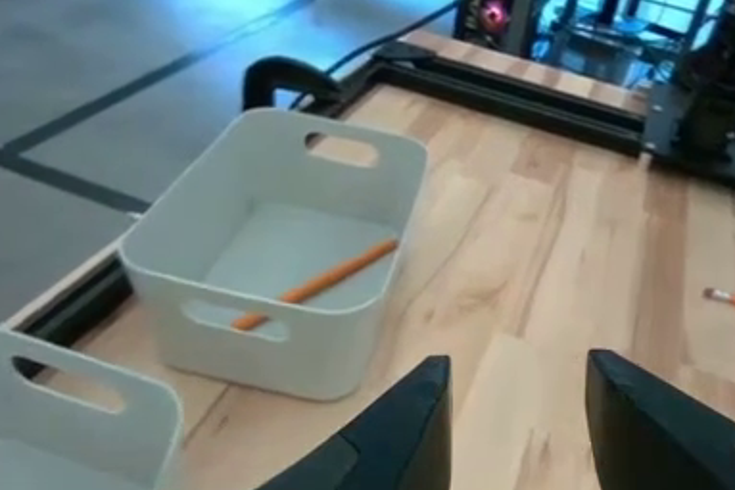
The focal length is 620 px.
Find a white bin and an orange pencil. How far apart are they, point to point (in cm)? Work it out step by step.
White bin: pixel (271, 210), depth ≈ 49.1 cm
Orange pencil: pixel (327, 283), depth ≈ 43.5 cm
Offset in the image plane ≈ 8.0 cm
Depth offset = 49.1 - 43.5 = 5.6 cm
Total distance = √(offset in the image plane² + depth offset²) = √(8.0² + 5.6²) = 9.8 cm
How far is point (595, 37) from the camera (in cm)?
286.7
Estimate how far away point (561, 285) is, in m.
0.484
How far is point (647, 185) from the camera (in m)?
0.630
